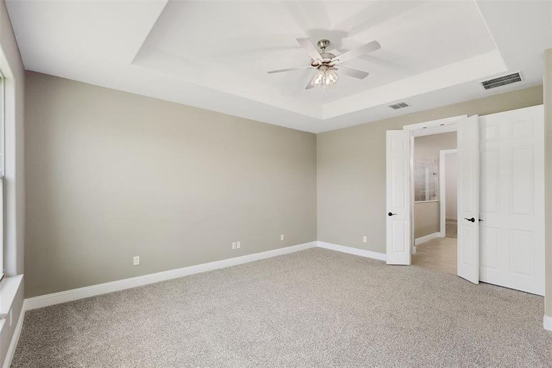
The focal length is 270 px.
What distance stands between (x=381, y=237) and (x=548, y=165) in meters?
2.79

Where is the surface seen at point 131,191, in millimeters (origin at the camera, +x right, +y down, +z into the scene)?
(-1936, 94, 3553)

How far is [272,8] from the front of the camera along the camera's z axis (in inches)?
89.6

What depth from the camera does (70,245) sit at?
3.12 meters

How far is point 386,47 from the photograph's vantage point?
291 centimetres

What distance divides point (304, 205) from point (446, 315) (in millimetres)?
3425

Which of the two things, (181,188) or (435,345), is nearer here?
(435,345)

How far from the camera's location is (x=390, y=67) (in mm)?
3395

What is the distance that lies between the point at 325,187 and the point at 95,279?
4.40m

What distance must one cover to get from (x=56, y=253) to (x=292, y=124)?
4.10 meters

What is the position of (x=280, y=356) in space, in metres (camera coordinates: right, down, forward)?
(0.03, 1.36, 2.09)

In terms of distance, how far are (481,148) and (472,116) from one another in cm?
46

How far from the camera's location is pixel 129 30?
221cm

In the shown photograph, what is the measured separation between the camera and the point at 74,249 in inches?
124

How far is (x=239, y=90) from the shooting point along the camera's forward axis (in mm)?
3699

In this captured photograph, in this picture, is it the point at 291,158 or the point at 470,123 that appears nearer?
the point at 470,123

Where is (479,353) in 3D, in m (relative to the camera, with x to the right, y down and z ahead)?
(1.62, 1.35, 2.11)

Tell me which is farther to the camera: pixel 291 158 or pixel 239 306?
pixel 291 158

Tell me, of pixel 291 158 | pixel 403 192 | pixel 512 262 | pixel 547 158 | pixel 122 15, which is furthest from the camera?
pixel 291 158

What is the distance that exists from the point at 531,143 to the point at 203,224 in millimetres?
4589

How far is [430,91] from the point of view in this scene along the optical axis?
3.53 meters

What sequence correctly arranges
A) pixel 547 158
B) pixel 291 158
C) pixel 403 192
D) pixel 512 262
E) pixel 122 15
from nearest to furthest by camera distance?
pixel 122 15 < pixel 547 158 < pixel 512 262 < pixel 403 192 < pixel 291 158

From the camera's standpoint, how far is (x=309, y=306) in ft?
9.67
